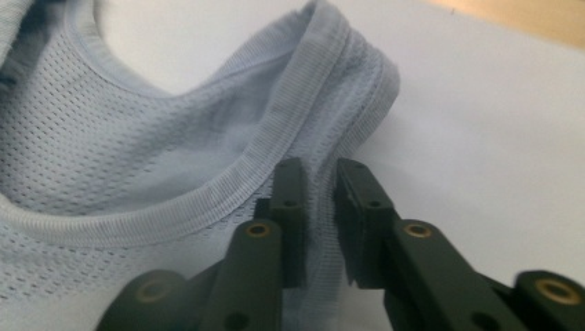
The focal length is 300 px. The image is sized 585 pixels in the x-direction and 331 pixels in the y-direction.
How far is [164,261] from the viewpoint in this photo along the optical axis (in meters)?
0.09

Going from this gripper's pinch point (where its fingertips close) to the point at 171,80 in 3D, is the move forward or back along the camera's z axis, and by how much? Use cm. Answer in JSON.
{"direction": "forward", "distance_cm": 3.2}

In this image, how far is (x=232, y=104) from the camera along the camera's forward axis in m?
0.11

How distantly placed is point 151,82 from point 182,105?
0.148ft

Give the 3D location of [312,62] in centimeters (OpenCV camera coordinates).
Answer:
(0.6, -3.1, 9.2)

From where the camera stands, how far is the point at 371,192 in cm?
7.8

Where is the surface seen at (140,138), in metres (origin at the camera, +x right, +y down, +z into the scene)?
(-0.054, -0.009, 0.106)

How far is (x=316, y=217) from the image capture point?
0.310 feet

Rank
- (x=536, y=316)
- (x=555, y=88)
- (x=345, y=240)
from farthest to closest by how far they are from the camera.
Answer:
(x=555, y=88), (x=345, y=240), (x=536, y=316)

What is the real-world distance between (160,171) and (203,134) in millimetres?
21

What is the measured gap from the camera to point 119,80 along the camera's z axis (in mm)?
123

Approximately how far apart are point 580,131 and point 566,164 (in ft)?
0.08

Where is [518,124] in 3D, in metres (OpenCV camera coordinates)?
(0.110, -0.020, 0.145)

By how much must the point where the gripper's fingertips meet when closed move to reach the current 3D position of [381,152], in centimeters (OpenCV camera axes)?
(3.1, -1.2, 2.2)

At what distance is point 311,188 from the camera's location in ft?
0.32

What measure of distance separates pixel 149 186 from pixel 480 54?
180mm

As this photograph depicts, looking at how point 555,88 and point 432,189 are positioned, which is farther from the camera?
point 555,88

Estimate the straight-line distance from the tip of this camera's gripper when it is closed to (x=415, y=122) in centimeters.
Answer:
6.4

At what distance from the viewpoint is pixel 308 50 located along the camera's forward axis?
91 millimetres

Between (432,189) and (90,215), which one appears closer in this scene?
(90,215)

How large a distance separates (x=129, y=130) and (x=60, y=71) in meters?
0.05

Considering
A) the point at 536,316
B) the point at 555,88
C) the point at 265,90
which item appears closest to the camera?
the point at 536,316

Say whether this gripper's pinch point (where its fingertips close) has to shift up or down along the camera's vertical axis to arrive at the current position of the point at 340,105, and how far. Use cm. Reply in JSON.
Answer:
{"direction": "up", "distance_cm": 2.6}

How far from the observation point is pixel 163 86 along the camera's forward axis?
14.3 centimetres

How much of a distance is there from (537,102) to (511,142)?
0.108 ft

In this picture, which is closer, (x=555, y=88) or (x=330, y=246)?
(x=330, y=246)

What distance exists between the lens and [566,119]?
0.486ft
